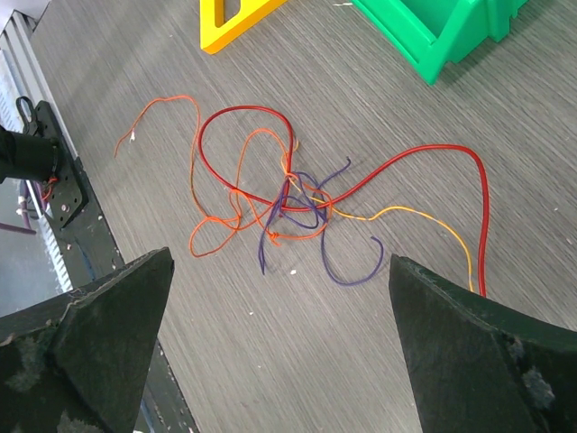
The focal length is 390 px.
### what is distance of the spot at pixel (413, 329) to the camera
about 12.3 cm

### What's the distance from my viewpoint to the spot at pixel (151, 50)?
about 47.3 cm

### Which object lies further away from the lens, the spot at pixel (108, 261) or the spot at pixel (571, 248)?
the spot at pixel (108, 261)

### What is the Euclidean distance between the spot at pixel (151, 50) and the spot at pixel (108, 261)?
about 26.5 cm

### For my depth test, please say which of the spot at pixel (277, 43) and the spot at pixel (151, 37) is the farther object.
the spot at pixel (151, 37)

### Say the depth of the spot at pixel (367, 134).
about 32.5 cm

